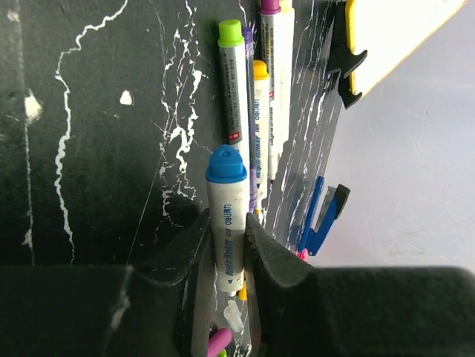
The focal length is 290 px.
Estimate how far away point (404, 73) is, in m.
0.55
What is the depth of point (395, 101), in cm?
56.5
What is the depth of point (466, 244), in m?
0.56
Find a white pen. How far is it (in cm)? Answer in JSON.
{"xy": [226, 172], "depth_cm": 9.9}
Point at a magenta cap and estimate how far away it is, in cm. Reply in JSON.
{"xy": [268, 10], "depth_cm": 14.0}
